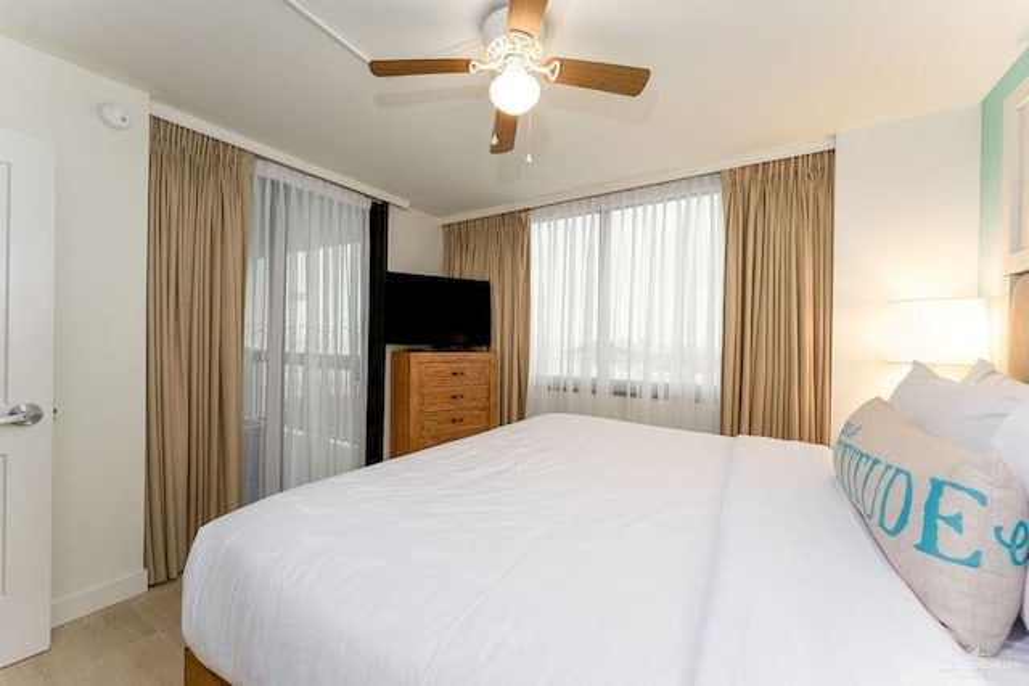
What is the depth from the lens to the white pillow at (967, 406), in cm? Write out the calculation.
Edge pixels: (889, 401), (1028, 394)
True span across the line of sight ≈ 35.5 cm
Span in the image = sqrt((1028 - 889)^2 + (401 - 394)^2) = 139 px
Focal length ≈ 410 px
Distance from the camera = focal length * true span / span in the image = 410 * 35.5 / 139 = 104.7 cm
